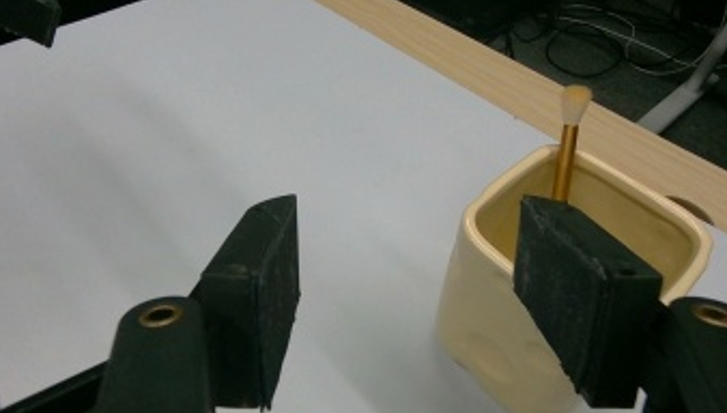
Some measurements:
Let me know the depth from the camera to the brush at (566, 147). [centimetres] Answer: 21.1 cm
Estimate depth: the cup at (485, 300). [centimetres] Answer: 19.5 cm
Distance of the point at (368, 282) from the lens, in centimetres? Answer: 29.6 cm
